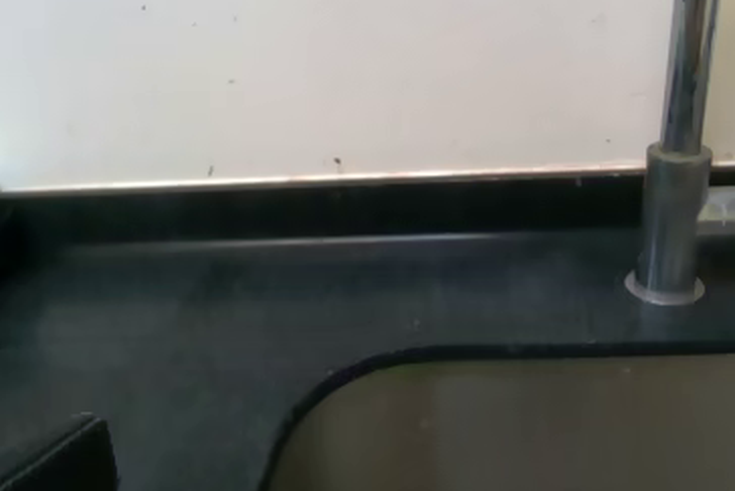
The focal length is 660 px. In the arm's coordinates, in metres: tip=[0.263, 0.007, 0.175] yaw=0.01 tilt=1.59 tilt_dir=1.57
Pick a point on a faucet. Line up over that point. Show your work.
Faucet: pixel (691, 87)
Where the gripper would land: below the picture
Offset right in the picture ≈ 0.139 m
Offset up in the picture ≈ 0.300 m
Picture right, in the arm's axes = (cos(yaw), sin(yaw)) = (cos(0.01), sin(0.01)) = (1.000, 0.010)
Picture up, in the arm's axes = (-sin(yaw), cos(yaw)) = (-0.010, 1.000)
Move = offset right × picture right + offset up × picture up = 0.139 × (1.000, 0.010) + 0.300 × (-0.010, 1.000) = (0.136, 0.301) m
Goal = tip + move = (0.263, 0.007) + (0.136, 0.301) = (0.399, 0.308) m
Distance to move = √(0.136² + 0.301²) = 0.330 m
Lined up before the move (within 0.02 m)? 0.330 ≥ 0.02, so no
